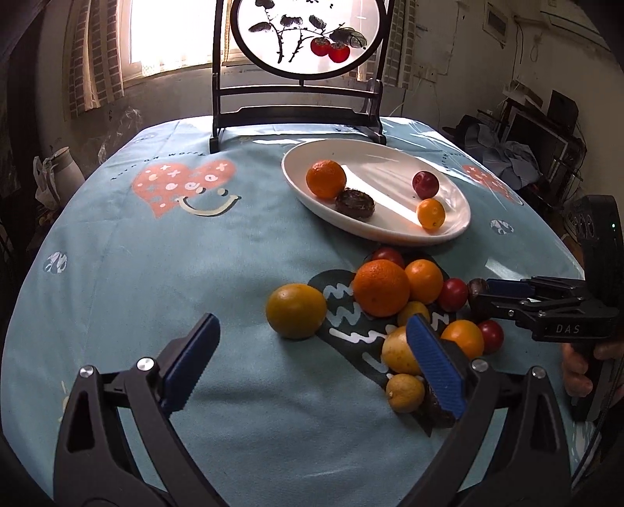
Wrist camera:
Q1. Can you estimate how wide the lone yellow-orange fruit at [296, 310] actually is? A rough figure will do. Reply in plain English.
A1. It measures about 4cm.

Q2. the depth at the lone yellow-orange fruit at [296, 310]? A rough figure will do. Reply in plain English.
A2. 15cm from the camera.

